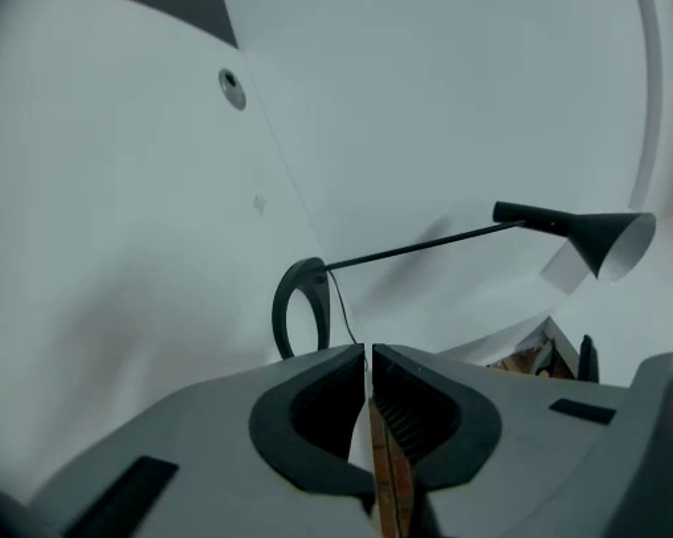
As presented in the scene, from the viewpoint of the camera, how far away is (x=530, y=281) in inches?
19.99

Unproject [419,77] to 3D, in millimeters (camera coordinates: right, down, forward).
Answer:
(129, -322, 228)

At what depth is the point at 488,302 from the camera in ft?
1.77

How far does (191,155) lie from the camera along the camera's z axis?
13.4cm

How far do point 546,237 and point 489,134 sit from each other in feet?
1.31

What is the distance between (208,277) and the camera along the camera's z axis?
0.15 meters

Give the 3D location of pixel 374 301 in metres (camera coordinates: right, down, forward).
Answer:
(0.107, 0.095, 0.568)

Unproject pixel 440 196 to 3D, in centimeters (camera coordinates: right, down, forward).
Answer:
(21.7, -15.1, 36.6)

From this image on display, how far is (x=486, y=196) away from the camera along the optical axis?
35.2 cm

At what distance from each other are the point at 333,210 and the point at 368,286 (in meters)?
0.23

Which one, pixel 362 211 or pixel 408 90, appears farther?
pixel 362 211

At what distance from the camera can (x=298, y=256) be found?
0.34 meters

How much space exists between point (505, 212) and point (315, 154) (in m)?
0.38

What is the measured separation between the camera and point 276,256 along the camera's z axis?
0.863ft

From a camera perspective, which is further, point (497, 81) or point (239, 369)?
point (497, 81)

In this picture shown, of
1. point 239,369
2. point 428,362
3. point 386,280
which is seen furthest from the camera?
point 386,280

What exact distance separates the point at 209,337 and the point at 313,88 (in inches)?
14.79

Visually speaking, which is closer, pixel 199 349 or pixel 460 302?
pixel 199 349

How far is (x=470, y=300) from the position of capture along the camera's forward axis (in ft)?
1.83

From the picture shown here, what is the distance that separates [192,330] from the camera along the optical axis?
0.409ft

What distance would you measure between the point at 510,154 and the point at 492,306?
0.46 m

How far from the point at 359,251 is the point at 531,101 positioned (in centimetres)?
51.6

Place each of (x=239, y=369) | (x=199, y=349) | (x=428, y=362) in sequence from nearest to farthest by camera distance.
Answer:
(x=428, y=362)
(x=199, y=349)
(x=239, y=369)
